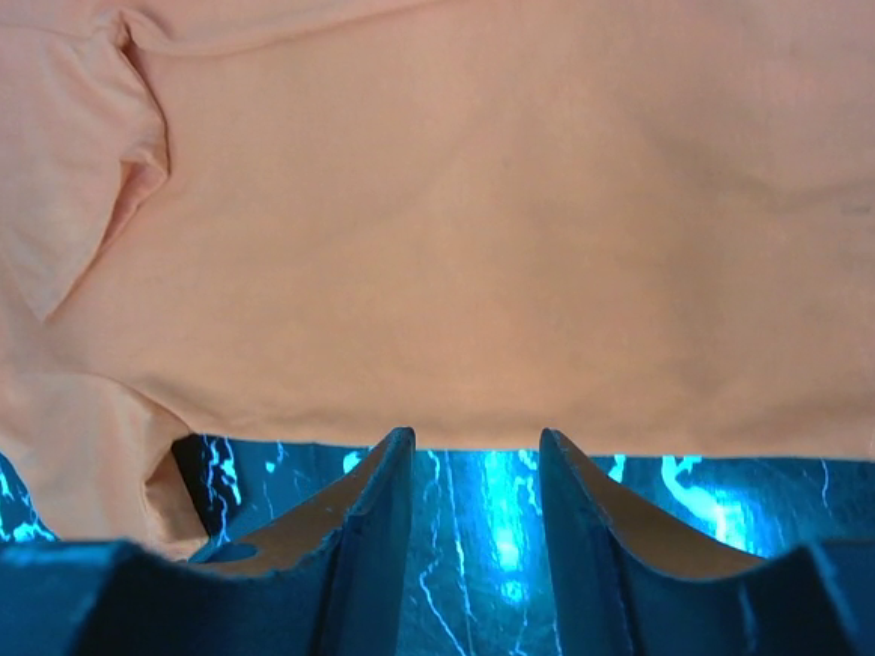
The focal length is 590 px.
1. If I flick the cloth at (642, 226) sideways toward whichever left-or-right border of the image is closest, does it go right or left?
Right.
2. Suppose the cloth at (642, 226) gets bumped leftward in the photo. Does that move it toward the centre?
Yes.
